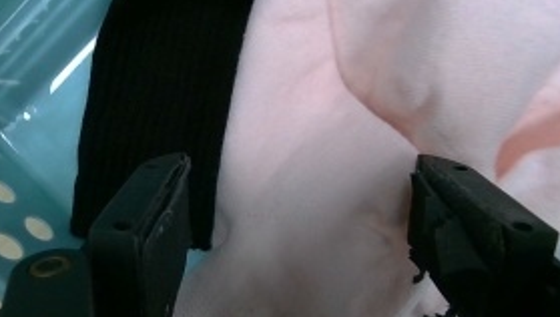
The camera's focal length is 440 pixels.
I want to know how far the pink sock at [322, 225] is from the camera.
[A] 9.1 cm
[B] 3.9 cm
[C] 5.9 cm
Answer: A
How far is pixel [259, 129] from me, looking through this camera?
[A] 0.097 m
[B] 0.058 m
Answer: A
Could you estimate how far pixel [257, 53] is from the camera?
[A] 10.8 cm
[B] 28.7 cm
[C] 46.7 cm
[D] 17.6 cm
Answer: A
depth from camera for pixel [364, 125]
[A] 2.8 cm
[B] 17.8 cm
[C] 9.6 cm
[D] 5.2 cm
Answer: C
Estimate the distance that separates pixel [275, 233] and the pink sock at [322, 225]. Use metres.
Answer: 0.010 m.
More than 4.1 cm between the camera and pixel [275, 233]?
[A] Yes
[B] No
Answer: A
